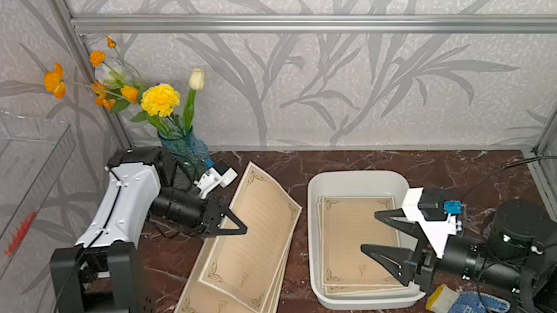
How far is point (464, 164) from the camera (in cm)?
119.9
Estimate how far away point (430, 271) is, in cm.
52.4
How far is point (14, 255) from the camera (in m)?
0.652
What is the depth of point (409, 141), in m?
1.259
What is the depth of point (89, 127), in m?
1.072
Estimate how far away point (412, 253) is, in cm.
53.6
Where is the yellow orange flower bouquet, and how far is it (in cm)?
(115, 82), 101.4 cm
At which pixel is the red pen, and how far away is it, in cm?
(24, 226), 68.4 cm
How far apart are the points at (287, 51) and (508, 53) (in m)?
0.538
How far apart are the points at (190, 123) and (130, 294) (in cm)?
57.2
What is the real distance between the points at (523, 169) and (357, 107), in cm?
49.1
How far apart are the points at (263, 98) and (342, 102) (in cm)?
21.0
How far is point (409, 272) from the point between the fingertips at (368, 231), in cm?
8.8
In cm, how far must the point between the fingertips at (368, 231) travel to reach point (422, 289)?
10.5
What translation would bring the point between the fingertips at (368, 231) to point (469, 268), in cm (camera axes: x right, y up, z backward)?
11.7, -3.9, 7.0
